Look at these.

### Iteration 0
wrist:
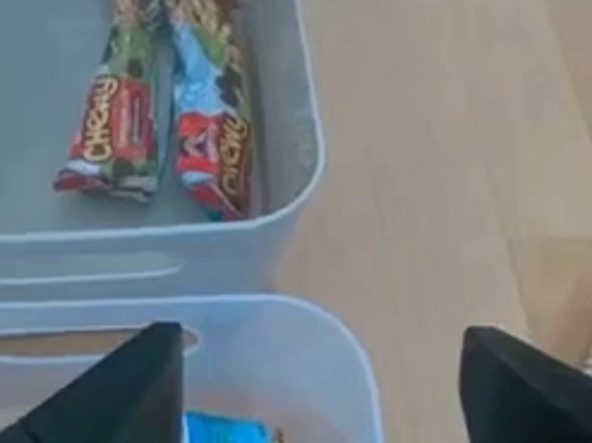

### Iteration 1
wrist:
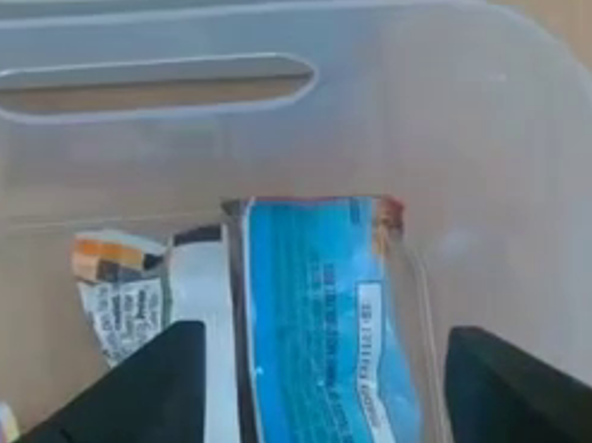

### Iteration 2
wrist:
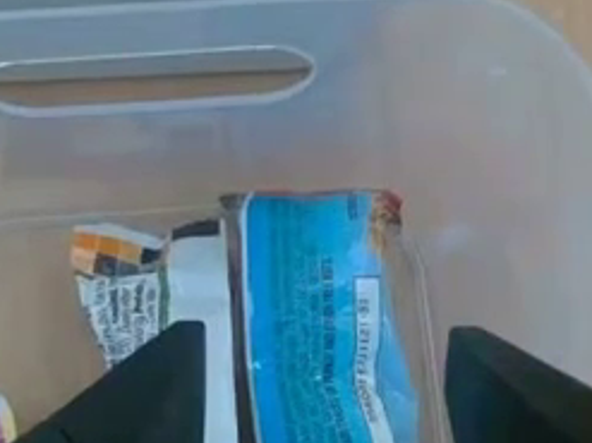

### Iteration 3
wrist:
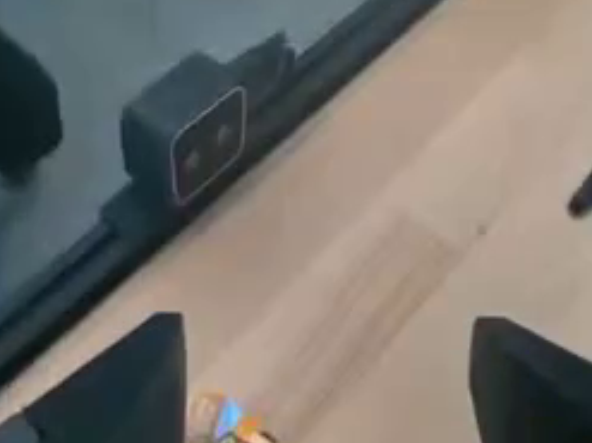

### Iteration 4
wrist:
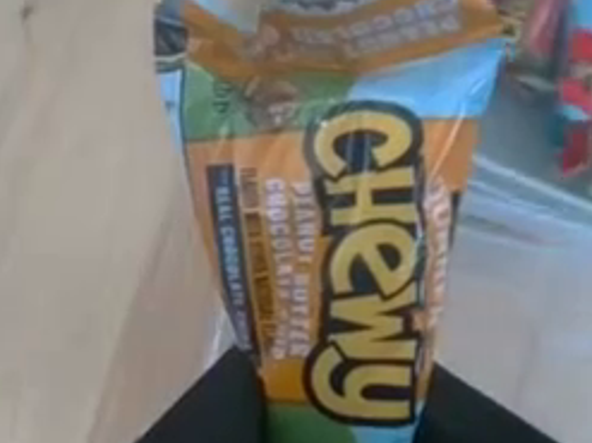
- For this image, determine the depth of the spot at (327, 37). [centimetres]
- About 7.9 cm from the camera.
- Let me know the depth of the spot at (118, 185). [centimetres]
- Roughly 25.9 cm from the viewpoint.
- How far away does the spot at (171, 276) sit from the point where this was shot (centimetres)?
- Looks like 26.0 cm.
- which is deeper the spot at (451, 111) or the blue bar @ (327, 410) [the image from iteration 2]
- That would be the spot at (451, 111).
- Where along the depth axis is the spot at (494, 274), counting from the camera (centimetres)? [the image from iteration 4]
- That's 28.6 cm.
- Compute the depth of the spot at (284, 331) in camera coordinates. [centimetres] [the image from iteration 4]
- About 8.2 cm from the camera.
